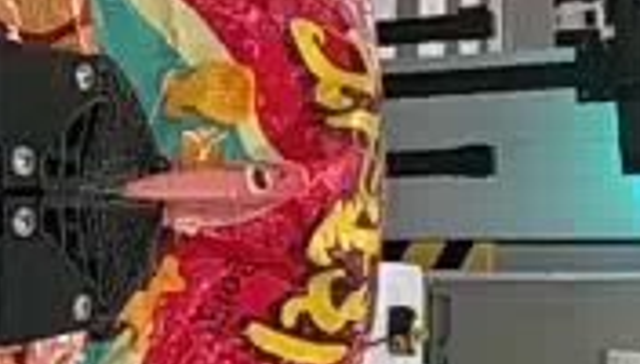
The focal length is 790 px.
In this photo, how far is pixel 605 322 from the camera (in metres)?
1.92

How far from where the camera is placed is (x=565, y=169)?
204.3 cm

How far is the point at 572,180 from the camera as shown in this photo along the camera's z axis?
2033 millimetres

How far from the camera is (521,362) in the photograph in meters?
1.99

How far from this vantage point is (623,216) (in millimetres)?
1967

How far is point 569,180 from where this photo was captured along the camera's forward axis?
2.04 meters
